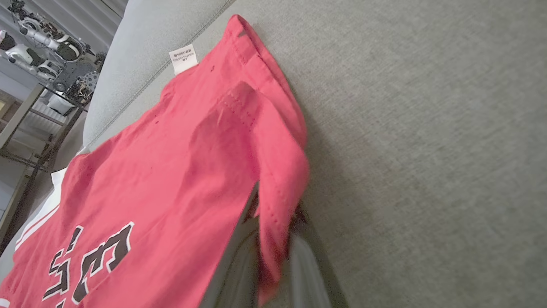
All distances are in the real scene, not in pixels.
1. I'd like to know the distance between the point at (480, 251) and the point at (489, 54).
The distance is about 8.5 centimetres.
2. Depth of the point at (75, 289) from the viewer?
The point at (75, 289) sits about 18.5 centimetres away.
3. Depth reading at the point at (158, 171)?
I'd estimate 19.8 centimetres.
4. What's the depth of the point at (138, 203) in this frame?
It's about 19.2 centimetres away.
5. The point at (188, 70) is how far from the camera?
About 25.4 centimetres.
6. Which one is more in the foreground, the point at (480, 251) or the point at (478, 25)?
The point at (480, 251).
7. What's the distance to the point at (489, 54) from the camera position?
Around 10.9 centimetres.
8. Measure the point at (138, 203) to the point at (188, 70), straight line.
Around 13.9 centimetres.
